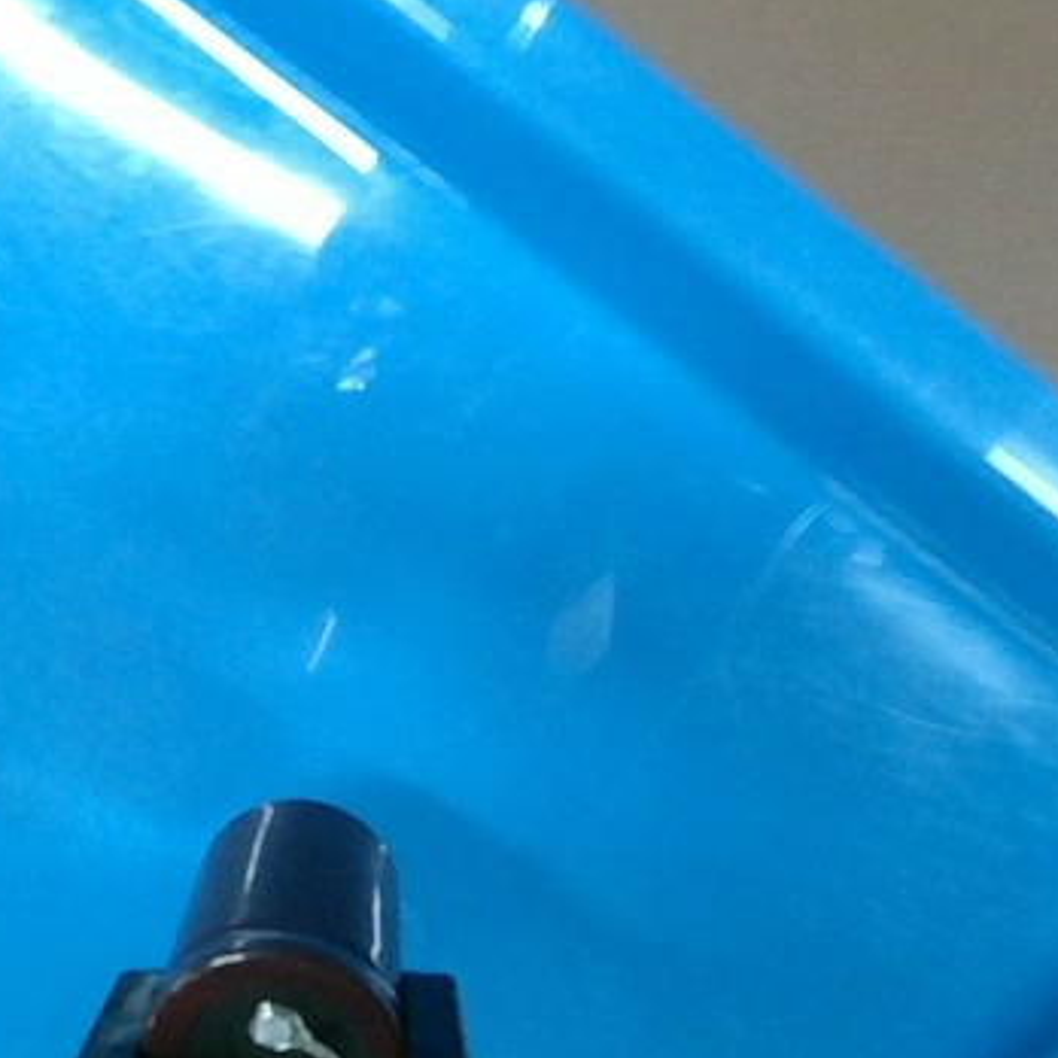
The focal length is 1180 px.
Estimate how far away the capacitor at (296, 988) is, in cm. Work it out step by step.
Physical size ~ 2.8 cm
Endpoints: (165, 988), (396, 988)
Apparent size = 396 - 165 = 231 px
Depth = focal length * physical size / apparent size = 1180 * 2.8 / 231 = 14.3 cm
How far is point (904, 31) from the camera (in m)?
0.169
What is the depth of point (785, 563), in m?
0.190
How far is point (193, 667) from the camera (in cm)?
20.0
